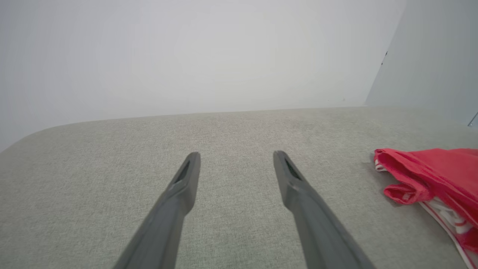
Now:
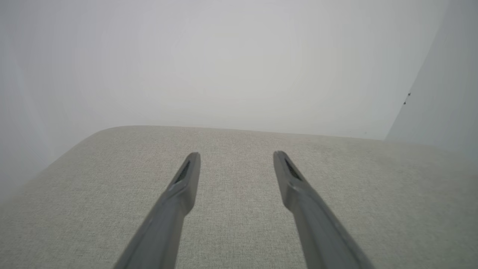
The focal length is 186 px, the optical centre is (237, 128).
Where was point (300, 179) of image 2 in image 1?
on the gripper
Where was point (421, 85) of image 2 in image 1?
[399, 42]
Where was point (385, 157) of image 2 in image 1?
[372, 127]
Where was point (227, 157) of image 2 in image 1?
[184, 154]
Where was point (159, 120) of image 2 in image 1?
[105, 112]
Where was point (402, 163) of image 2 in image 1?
[391, 132]
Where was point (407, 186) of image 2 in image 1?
hidden
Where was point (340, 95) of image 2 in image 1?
[316, 61]
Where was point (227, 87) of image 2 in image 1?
[183, 62]
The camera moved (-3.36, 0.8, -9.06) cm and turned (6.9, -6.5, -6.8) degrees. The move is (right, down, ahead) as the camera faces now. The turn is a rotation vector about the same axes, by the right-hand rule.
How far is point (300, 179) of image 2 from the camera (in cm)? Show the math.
Same point in image 1: it moves with the camera, so can't triangulate
Depth: about 8.5 cm
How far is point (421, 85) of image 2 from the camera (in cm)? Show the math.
Same point in image 1: (399, 42)
Lens distortion: too large to triangulate
Depth: about 67.2 cm
